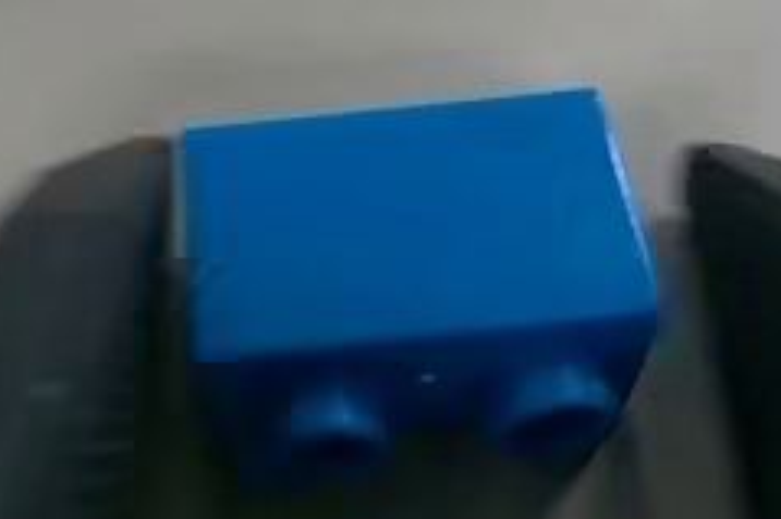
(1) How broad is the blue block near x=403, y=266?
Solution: 1.2 inches
